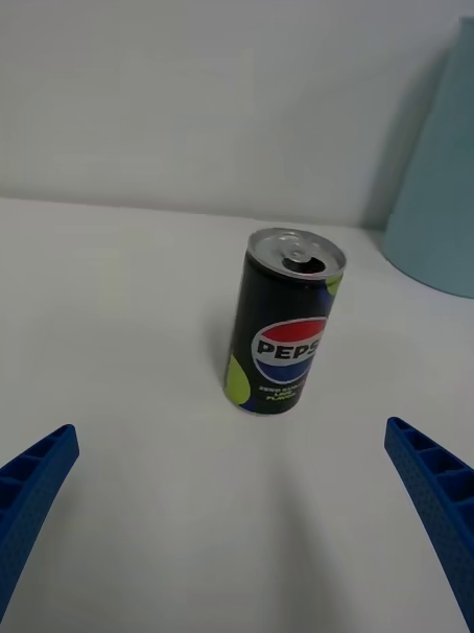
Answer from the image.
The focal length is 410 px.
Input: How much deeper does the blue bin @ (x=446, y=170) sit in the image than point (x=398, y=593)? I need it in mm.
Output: 198 mm.
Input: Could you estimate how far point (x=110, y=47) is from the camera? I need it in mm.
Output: 390 mm.
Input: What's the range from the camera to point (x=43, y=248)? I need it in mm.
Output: 384 mm.
